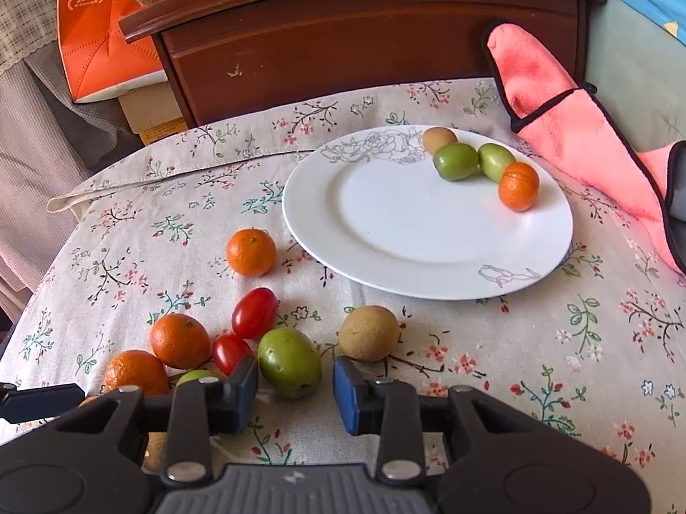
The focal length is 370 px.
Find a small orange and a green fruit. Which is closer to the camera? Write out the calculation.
Small orange: at (250, 250), depth ≈ 21.3 cm
Green fruit: at (288, 361), depth ≈ 15.6 cm
Compare the depths: 15.6 < 21.3
Closer: green fruit
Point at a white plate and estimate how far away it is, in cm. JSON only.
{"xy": [367, 204], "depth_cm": 24.6}
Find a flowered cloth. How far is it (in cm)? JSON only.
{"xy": [588, 350], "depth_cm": 14.2}
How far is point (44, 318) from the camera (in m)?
0.253
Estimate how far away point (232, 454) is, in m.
0.153
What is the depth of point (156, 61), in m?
0.376
